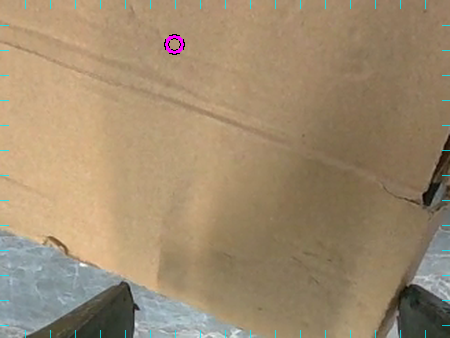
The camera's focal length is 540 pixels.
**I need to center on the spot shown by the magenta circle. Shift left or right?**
Left

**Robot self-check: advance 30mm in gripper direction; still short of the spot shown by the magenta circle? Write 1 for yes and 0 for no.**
1

